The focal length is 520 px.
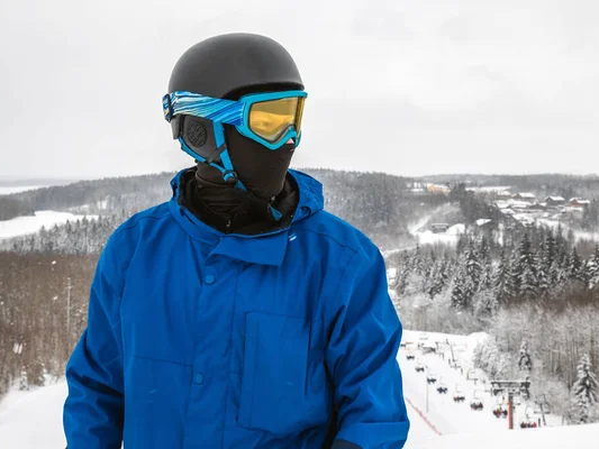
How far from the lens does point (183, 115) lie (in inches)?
56.6

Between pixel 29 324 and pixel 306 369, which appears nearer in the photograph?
pixel 306 369

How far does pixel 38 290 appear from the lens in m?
56.3

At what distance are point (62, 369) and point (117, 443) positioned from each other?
170 ft

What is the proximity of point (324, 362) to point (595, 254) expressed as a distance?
239ft

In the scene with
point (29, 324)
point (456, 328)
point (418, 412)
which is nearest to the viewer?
point (418, 412)

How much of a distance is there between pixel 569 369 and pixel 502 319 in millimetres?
9304

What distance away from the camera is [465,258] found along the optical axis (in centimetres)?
6745

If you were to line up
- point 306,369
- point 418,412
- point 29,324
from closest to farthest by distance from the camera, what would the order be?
point 306,369 → point 418,412 → point 29,324

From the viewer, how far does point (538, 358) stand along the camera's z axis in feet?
162

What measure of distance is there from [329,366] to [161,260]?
0.48 meters

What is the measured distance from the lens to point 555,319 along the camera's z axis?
52387 mm

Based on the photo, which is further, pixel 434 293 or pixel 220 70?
pixel 434 293

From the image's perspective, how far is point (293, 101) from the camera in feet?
4.47

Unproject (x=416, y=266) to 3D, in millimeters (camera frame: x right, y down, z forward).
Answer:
(16033, 5777, 71499)

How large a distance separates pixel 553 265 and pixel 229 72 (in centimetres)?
6704

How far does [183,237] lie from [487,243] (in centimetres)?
7906

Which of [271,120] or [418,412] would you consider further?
[418,412]

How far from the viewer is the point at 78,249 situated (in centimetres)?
6867

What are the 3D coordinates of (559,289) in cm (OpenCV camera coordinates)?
(2916, 726, 5823)

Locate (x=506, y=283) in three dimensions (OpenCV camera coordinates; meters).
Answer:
(23.87, 6.81, 59.96)

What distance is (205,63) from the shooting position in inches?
54.3

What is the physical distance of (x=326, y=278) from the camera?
1.19 metres
